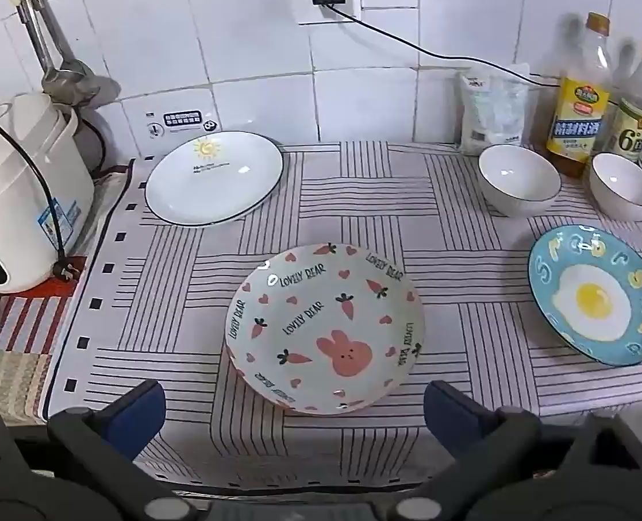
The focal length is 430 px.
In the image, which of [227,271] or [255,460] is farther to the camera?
[227,271]

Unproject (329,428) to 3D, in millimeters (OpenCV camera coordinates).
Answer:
(10, 158, 386)

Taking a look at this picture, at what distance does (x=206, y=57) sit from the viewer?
1.822 ft

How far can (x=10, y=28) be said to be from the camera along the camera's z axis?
0.46m

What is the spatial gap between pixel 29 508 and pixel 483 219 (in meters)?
0.57

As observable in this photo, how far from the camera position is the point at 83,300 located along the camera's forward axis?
1.652 feet

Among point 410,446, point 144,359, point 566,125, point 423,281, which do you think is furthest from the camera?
point 566,125

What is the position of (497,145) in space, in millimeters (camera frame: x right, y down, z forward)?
(250, -163, 556)

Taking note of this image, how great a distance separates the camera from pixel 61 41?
499 millimetres

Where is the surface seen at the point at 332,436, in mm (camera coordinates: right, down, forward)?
(13, 166, 383)

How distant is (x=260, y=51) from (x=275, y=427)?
1.601ft

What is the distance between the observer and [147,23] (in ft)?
1.65

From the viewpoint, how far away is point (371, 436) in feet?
1.25

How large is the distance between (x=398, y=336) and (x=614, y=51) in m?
0.58

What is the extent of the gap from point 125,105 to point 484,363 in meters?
0.63

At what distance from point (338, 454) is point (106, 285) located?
14.28 inches

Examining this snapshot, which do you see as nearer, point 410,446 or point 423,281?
point 410,446

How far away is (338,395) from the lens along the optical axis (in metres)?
0.40

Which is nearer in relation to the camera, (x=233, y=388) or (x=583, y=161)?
(x=233, y=388)

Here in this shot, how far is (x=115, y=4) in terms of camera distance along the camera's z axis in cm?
47.2

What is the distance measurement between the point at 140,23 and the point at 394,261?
1.568 feet

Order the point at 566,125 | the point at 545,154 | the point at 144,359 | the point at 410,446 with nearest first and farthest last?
the point at 410,446
the point at 144,359
the point at 566,125
the point at 545,154

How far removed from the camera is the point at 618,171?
0.55m
